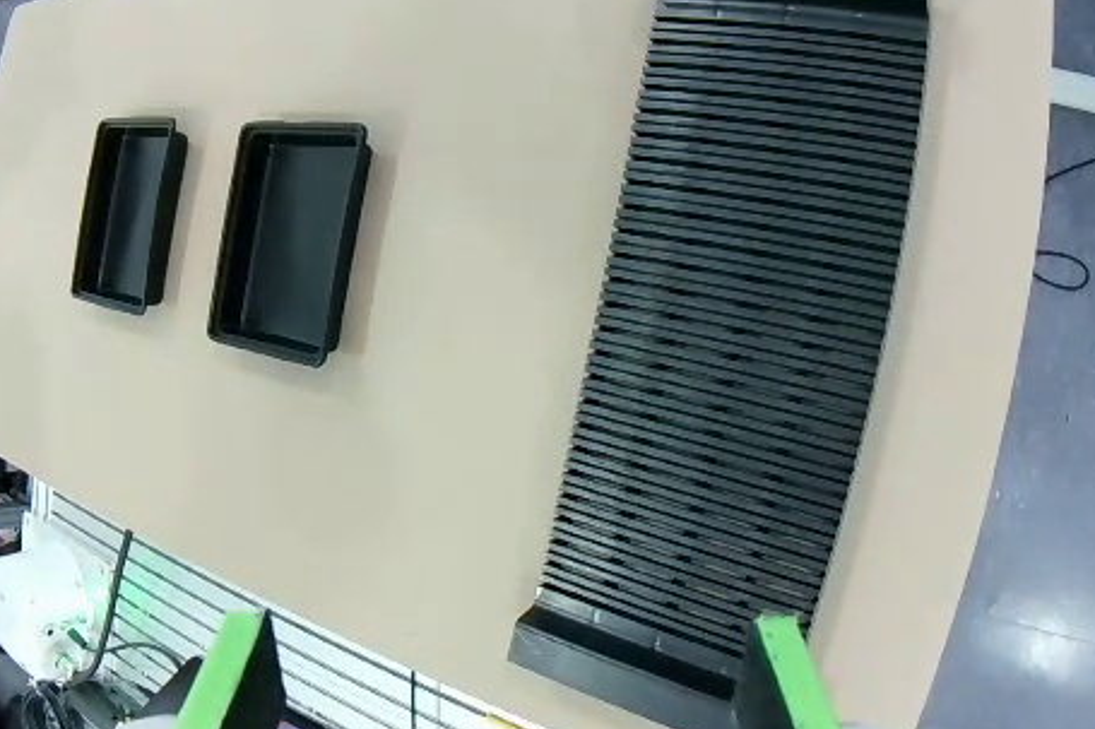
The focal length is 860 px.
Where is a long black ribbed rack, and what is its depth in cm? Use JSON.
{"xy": [740, 335], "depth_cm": 49.7}
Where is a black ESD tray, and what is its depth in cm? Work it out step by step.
Position in the image: (299, 174)
Endpoints: (268, 355), (309, 123)
Span in pixels = √((309 − 268)² + (355 − 123)²) = 236 px
Physical span ≈ 19.2 cm
Distance from the camera = focal length × physical span / span in pixels = 860 × 19.2 / 236 = 70.0 cm
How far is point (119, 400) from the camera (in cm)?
83.2
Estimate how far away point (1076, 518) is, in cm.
110.7
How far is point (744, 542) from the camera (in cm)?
49.5
